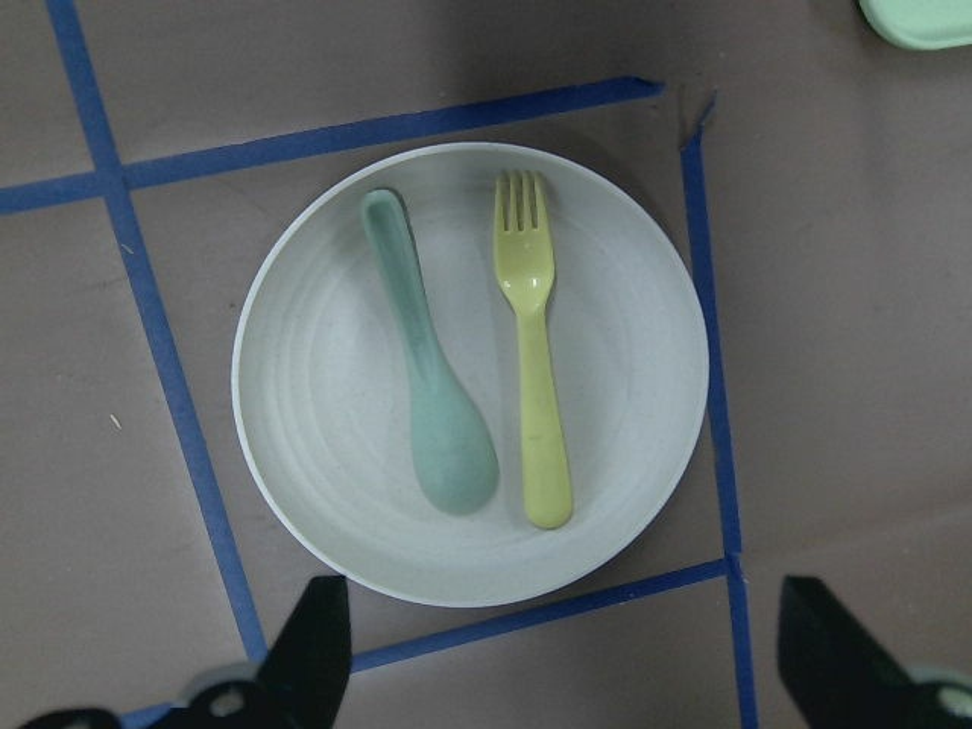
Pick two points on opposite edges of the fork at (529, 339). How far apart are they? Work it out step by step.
Physical span: about 15.8 cm
Edge pixels: (516, 172), (544, 527)
Span in the image = sqrt((544 - 516)^2 + (527 - 172)^2) = 356 px
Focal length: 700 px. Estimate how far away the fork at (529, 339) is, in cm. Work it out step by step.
Depth = focal length * physical span / span in the image = 700 * 15.8 / 356 = 31.1 cm
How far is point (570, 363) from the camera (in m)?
0.328
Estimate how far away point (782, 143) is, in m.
0.321
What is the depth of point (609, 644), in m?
0.364
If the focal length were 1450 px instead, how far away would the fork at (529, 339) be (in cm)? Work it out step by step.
Depth = focal length * physical span / span in the image = 1450 * 15.8 / 356 = 64.4 cm
